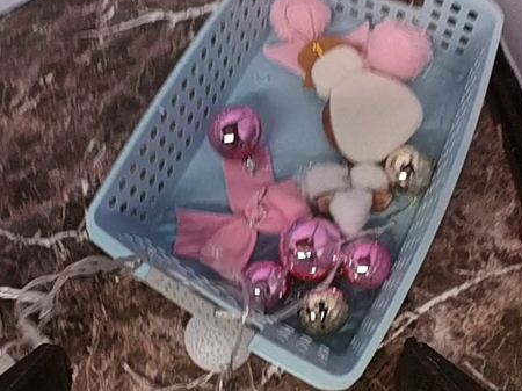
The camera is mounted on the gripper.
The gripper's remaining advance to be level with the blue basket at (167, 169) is 23 cm.
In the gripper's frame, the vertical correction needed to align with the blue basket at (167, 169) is 5 cm down.
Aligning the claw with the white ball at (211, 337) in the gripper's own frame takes 1 cm to the left and 13 cm down.
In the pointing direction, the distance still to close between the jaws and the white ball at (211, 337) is 12 cm.
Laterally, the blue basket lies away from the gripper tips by 5 cm to the left.
